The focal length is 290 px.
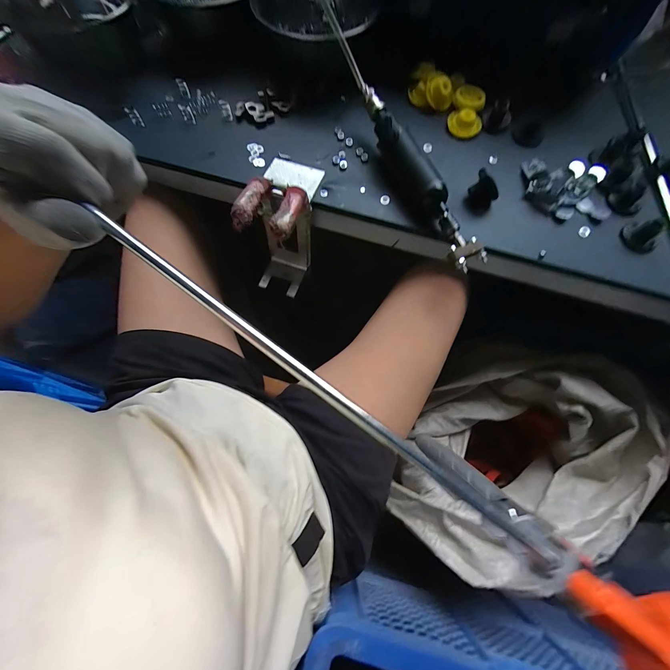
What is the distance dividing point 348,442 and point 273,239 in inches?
12.55

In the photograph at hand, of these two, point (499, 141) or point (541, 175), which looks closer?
point (541, 175)

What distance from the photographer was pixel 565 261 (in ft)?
1.204

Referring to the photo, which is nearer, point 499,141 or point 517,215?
point 517,215

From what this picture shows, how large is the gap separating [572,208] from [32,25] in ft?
2.561

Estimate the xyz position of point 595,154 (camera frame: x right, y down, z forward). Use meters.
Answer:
(0.386, -0.268, 0.430)

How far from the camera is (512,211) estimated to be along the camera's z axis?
0.395m

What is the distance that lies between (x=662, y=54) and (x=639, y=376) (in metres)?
0.581

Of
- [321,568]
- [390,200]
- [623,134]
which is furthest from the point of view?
[623,134]

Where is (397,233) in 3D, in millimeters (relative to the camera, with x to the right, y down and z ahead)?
(86, -140, 401)

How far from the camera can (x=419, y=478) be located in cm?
45.8

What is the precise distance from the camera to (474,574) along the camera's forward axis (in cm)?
38.1

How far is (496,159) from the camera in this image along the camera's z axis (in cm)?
42.4

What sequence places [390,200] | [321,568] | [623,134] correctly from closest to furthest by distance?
[321,568] → [390,200] → [623,134]

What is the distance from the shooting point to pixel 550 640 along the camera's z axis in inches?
17.09

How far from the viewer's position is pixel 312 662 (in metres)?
0.278

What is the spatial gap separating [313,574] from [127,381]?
329 millimetres

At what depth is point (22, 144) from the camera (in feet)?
0.422

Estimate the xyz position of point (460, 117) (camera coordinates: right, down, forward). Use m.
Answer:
(0.187, -0.325, 0.434)

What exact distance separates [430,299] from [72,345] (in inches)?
38.05

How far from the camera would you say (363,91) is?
39.0cm

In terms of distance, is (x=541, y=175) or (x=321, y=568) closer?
(x=321, y=568)

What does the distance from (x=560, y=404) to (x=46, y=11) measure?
965 millimetres
